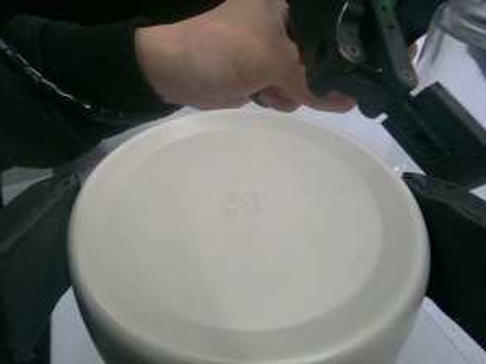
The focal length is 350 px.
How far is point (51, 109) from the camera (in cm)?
22.9
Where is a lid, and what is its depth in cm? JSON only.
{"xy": [244, 234], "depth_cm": 7.4}
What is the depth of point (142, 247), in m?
0.07
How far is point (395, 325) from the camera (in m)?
0.06
